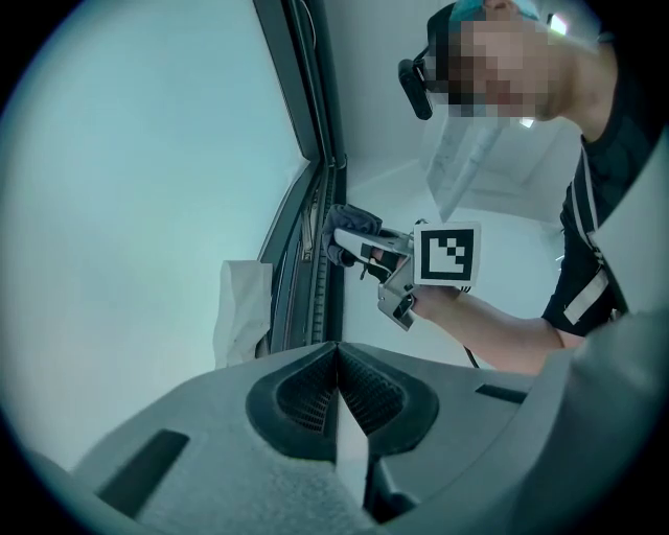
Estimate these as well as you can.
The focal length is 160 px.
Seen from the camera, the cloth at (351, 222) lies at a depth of 0.227 metres.
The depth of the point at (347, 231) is 0.219 metres.
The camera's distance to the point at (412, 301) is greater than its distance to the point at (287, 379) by 0.124 metres.
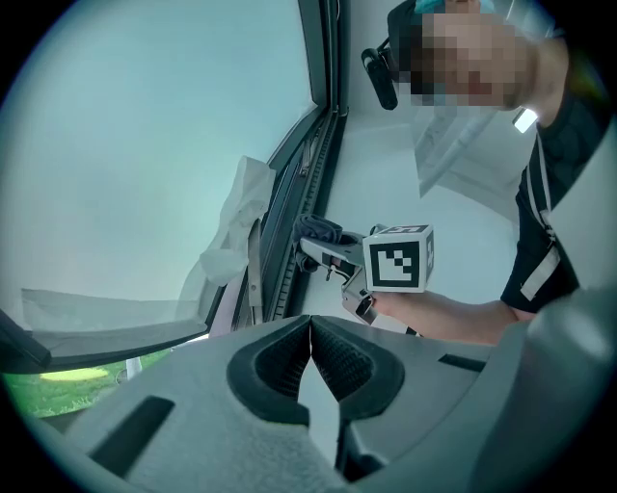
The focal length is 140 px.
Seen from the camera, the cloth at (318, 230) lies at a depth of 0.239 metres.
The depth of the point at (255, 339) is 0.068 metres.
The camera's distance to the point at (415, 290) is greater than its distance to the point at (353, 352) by 0.063 metres.
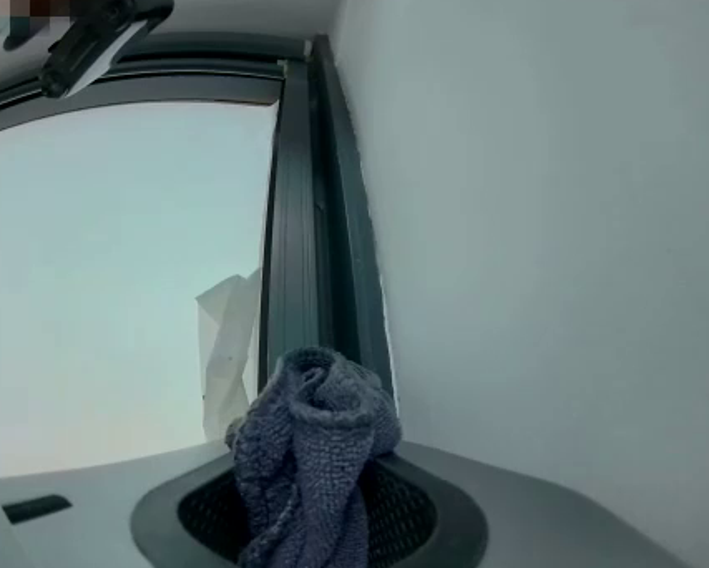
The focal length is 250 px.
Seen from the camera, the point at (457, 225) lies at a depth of 0.099 metres.
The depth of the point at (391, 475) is 0.067 metres.
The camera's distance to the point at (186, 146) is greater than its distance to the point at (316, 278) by 0.171 metres.
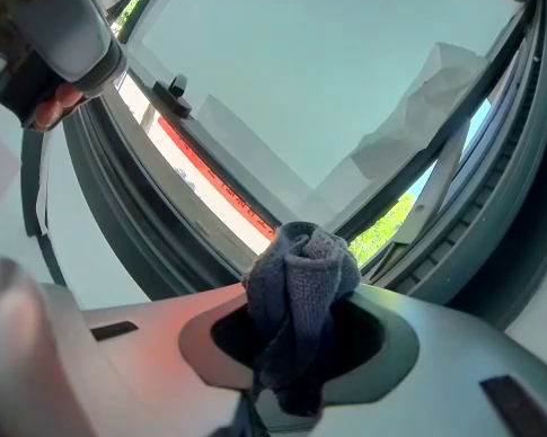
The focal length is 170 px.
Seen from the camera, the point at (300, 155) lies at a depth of 0.252 metres.
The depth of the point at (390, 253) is 0.133 metres.
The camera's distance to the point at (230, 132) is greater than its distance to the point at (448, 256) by 0.207 metres.
